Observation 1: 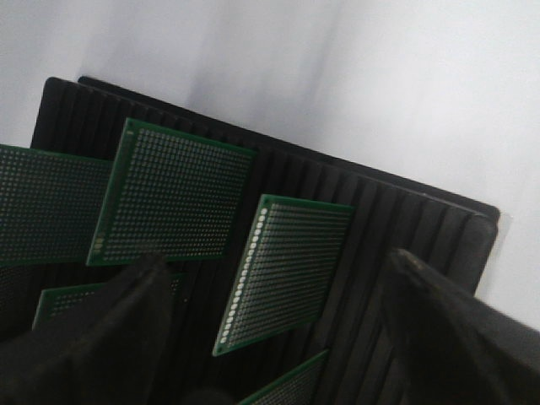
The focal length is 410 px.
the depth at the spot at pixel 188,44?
Roughly 27.0 cm
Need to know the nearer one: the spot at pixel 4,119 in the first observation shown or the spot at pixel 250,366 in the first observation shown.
The spot at pixel 250,366 in the first observation shown
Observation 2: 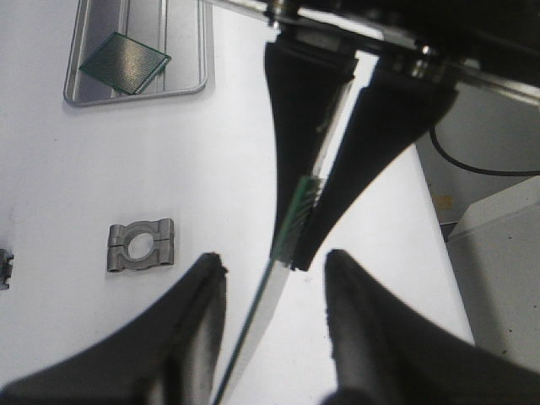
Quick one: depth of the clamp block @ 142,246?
Roughly 34.6 cm
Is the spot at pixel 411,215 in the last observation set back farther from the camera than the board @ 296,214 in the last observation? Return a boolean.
True
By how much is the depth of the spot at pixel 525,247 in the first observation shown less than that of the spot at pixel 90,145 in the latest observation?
17.8 cm
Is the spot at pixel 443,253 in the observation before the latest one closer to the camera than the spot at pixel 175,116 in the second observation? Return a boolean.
True
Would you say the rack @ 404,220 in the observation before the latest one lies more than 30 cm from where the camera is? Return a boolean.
False
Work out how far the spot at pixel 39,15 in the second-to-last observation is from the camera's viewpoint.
Roughly 29.7 cm
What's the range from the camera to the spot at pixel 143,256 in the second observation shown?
Roughly 33.6 cm
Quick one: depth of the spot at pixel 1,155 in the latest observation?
Roughly 39.6 cm
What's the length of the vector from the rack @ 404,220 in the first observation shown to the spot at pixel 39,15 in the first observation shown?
Roughly 28.3 cm
